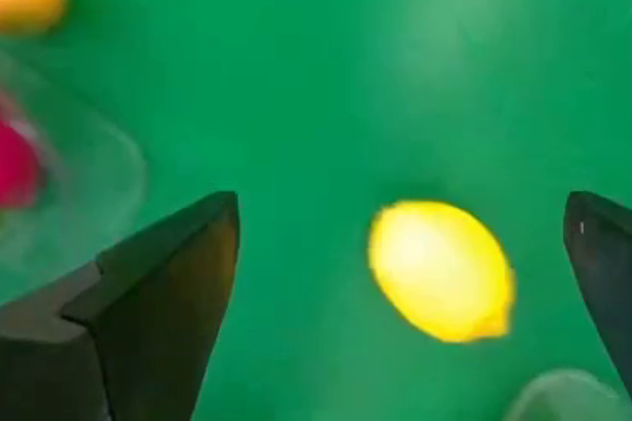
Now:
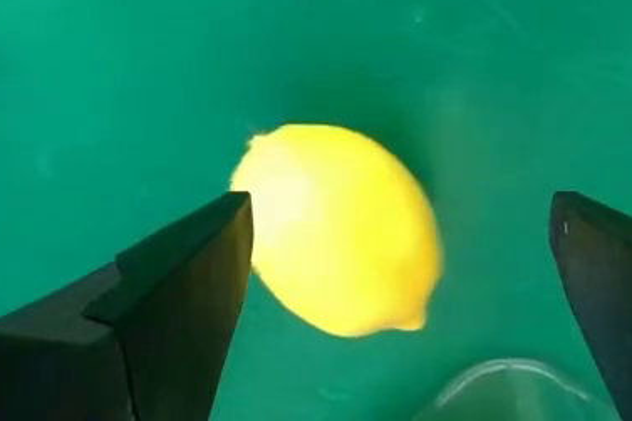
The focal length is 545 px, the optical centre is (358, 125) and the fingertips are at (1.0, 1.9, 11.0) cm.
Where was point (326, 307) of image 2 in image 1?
[439, 322]
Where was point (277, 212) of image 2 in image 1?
[403, 257]
